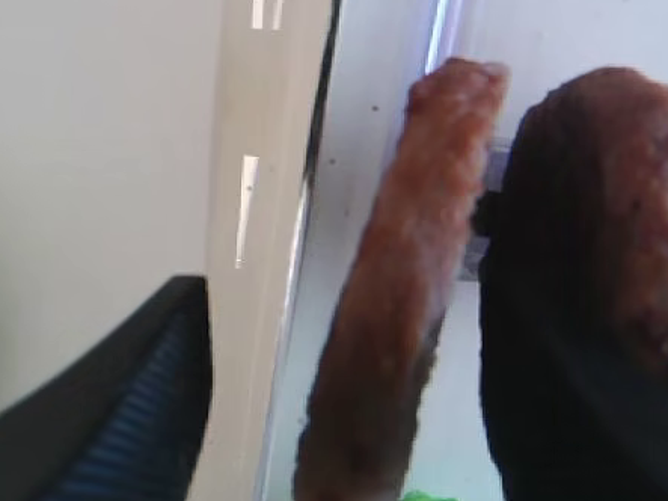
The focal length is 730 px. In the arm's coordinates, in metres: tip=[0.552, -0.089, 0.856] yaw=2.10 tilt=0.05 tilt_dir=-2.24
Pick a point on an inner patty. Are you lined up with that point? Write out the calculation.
Inner patty: at (389, 317)
Going straight down, the gripper lands at: (345, 323)
Offset right in the image ≈ 0.006 m
Offset up in the image ≈ 0.015 m
Image right, in the arm's axes = (cos(yaw), sin(yaw)) = (cos(2.10), sin(2.10)) = (-0.505, 0.863)
Image up, in the arm's axes = (-sin(yaw), cos(yaw)) = (-0.863, -0.505)
Move = offset right * image right + offset up * image up = 0.006 * (-0.505, 0.863) + 0.015 * (-0.863, -0.505) = (-0.016, -0.002) m
Target = tip + move = (0.552, -0.089) + (-0.016, -0.002) = (0.536, -0.091) m
Length of the move = sqrt((-0.016)^2 + (-0.002)^2) = 0.016 m
Lined up (within 0.02 m)? 0.016 < 0.02, so yes
